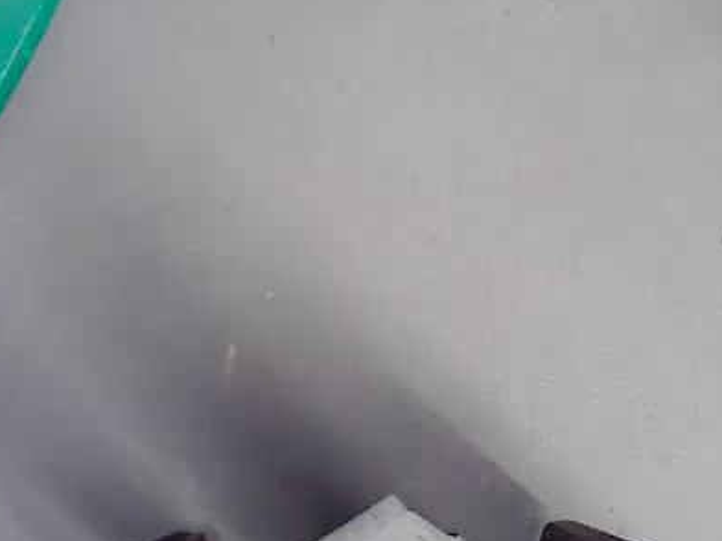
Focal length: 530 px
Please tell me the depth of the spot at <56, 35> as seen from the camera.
Approx. 8.0 centimetres
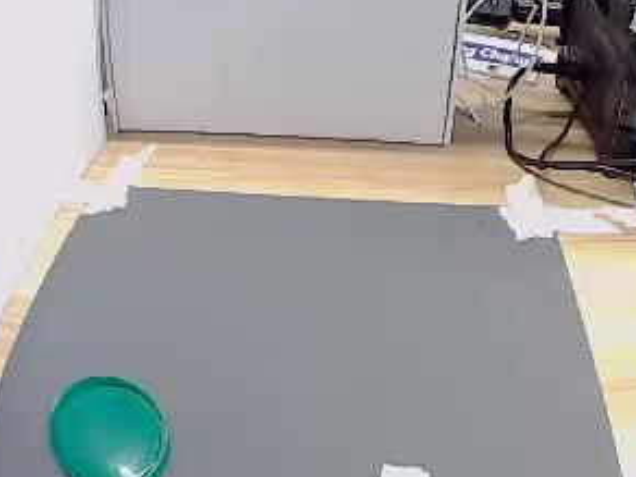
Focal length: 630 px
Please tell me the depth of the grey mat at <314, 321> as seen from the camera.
Approx. 38.1 centimetres
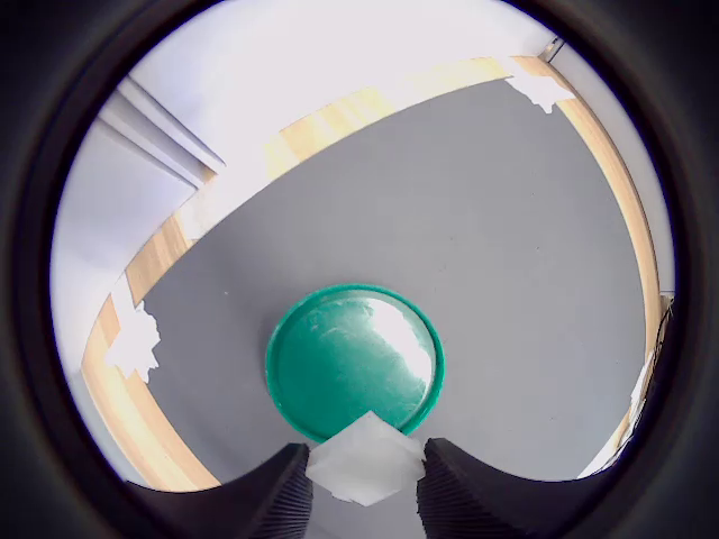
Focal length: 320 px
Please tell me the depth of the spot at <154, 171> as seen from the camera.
Approx. 10.5 centimetres
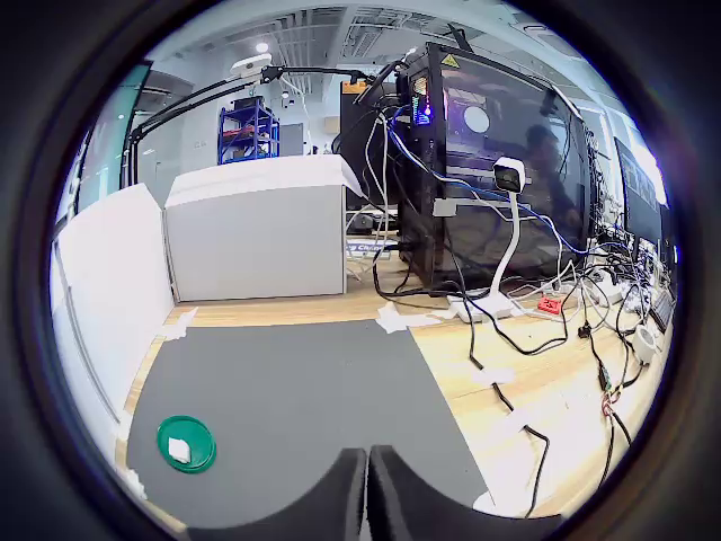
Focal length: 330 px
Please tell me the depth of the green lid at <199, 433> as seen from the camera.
Approx. 23.9 centimetres
